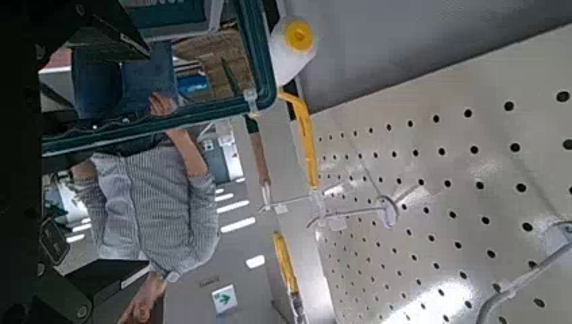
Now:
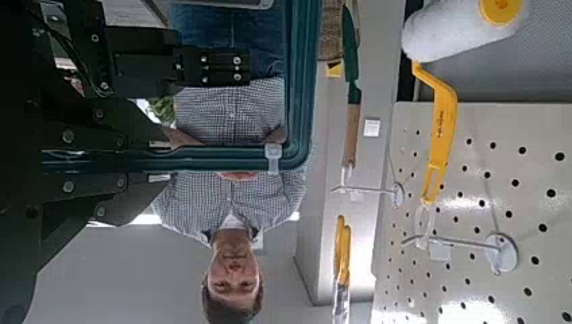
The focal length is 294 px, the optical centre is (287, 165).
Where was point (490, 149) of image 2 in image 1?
[355, 136]
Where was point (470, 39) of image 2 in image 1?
[292, 64]
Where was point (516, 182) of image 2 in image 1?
[376, 155]
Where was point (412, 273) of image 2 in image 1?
[347, 259]
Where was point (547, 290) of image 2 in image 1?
[417, 225]
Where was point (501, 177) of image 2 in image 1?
[367, 154]
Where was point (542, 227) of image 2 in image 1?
[399, 180]
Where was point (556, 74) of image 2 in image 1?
[374, 73]
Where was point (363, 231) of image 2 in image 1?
hidden
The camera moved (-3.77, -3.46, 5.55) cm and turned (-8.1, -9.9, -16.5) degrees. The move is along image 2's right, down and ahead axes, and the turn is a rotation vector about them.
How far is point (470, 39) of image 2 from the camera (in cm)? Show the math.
In image 1: (292, 64)
Lens distortion: small
Corrected for the turn = (292, 64) rotated by (8.1, 9.9, 16.5) degrees = (382, 26)
Shift in x = 382 - 470 = -88 px
Pixels from centre = 382 - 287 = 95 px
Depth = (focal length * move right - pixels from centre * move ahead) / shift = (294 * (-3.77) - 95 * 5.55) / (-88) = (-1108.38 - 527.25) / (-88) = -1635.63 / (-88) = 18.6 cm
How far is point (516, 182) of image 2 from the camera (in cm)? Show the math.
In image 1: (376, 155)
Lens distortion: small
Corrected for the turn = (376, 155) rotated by (8.1, 9.9, 16.5) degrees = (441, 147)
Shift in x = 441 - 516 = -75 px
Pixels from centre = 441 - 287 = 154 px
Depth = (focal length * move right - pixels from centre * move ahead) / shift = (294 * (-3.77) - 154 * 5.55) / (-75) = (-1108.38 - 854.7) / (-75) = -1963.08 / (-75) = 26.2 cm
